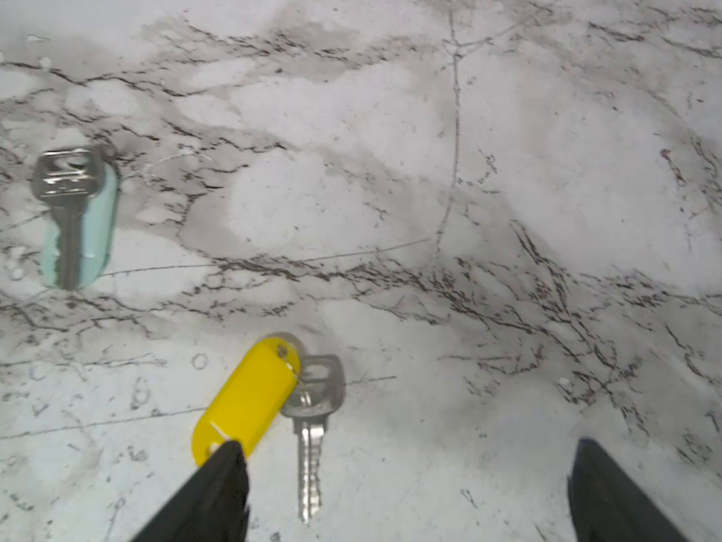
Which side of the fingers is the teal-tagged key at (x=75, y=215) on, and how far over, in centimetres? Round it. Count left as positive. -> +13
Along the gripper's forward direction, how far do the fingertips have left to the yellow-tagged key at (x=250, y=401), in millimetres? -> 62
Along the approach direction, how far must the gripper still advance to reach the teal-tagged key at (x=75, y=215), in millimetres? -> 98
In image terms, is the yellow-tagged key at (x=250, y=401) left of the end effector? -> Yes
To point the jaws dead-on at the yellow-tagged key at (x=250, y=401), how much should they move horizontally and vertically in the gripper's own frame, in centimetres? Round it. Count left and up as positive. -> +6, -5
